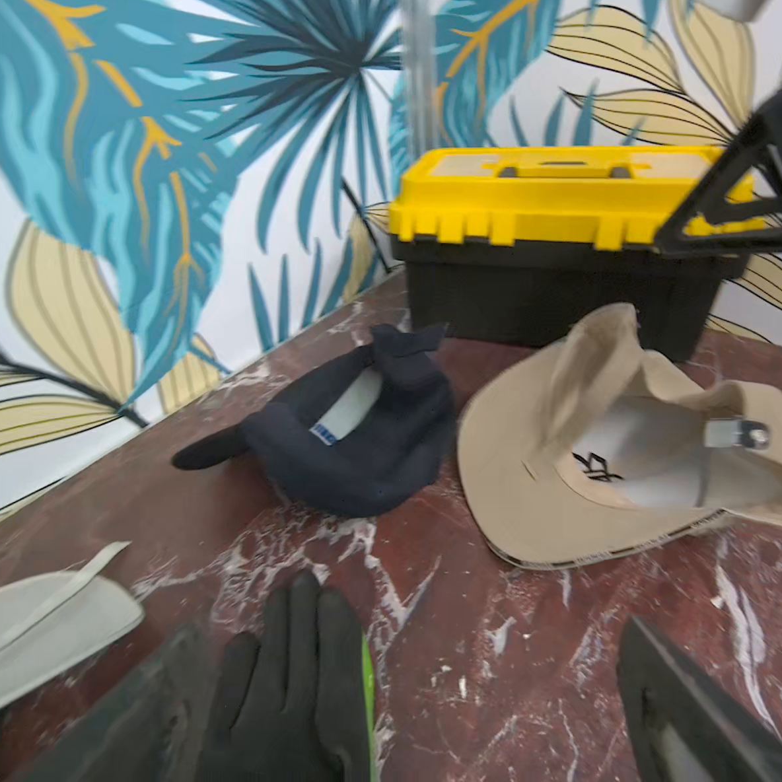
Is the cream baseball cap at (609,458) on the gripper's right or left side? Relative to my fingers, the cream baseball cap at (609,458) is on my right.
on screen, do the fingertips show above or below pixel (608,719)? The fingertips appear above pixel (608,719) in the 2D image.
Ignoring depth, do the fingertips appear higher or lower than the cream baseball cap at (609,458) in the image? The fingertips are lower in the image.
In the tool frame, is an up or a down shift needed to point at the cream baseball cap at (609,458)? In the end effector's frame, pointing straight at the cream baseball cap at (609,458) requires the gripper to move down.
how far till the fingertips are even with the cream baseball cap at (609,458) Moving straight along its axis, the tool tip reaches the level of the cream baseball cap at (609,458) after 240 millimetres.
